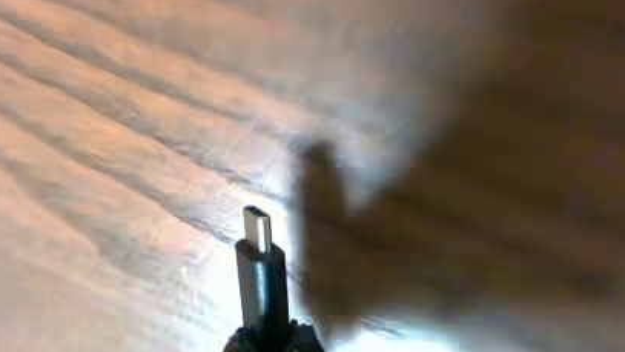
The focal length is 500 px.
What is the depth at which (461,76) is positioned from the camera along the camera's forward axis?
8.5 cm

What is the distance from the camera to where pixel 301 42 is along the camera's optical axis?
9.2cm

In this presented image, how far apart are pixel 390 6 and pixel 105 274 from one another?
9.5 centimetres

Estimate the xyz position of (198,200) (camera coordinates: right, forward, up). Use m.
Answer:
(-0.025, 0.109, -0.005)

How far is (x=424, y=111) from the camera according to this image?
0.288 ft

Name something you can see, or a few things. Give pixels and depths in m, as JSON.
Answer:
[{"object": "charger plug", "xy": [261, 263], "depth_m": 0.091}]

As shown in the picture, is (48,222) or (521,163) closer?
(521,163)

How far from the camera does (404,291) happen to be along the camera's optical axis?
0.098 metres

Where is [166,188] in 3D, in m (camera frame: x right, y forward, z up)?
(-0.033, 0.111, -0.003)

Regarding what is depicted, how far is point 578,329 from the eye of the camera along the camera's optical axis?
0.089m

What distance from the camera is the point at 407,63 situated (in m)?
0.087

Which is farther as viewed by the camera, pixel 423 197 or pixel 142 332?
pixel 142 332

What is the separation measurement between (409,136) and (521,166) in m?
0.019

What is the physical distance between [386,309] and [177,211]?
0.165 feet

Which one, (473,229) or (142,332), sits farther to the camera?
(142,332)

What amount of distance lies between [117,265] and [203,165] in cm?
4.0

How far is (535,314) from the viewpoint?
9.0 cm

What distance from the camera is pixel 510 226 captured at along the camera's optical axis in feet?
0.290
